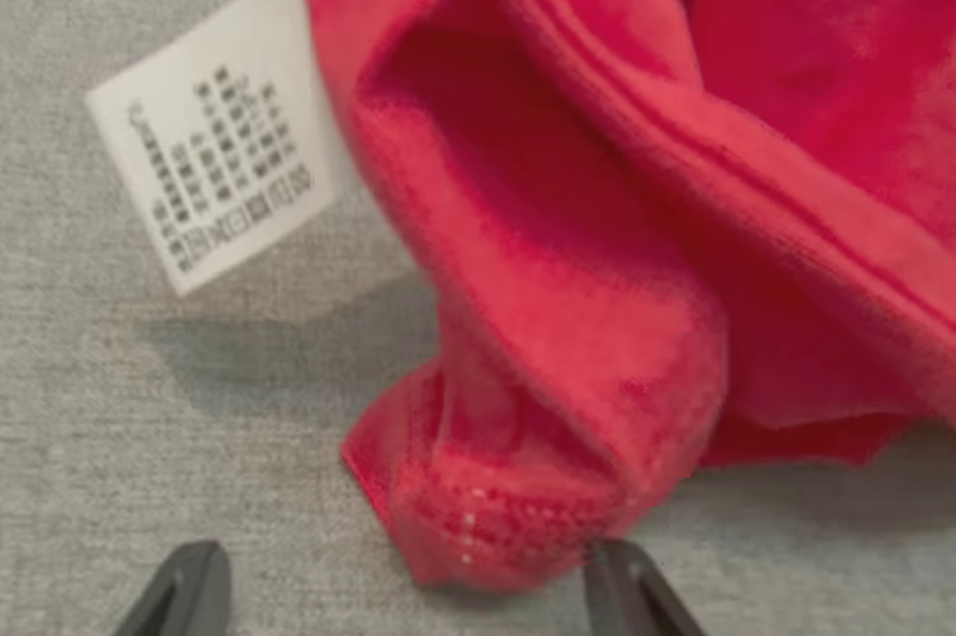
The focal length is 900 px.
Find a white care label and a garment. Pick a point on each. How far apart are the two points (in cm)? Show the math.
White care label: at (215, 115), depth: about 9.8 cm
Garment: at (853, 142), depth: about 10.9 cm
Gap across the image: about 7.5 cm
Depth gap = 10.9 - 9.8 = 1.1 cm
Distance = sqrt(gap across the image^2 + depth gap^2) = sqrt(7.5^2 + 1.1^2) = 7.6 cm
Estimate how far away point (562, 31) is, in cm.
7.9
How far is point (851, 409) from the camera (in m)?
0.11
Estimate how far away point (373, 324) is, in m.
0.14
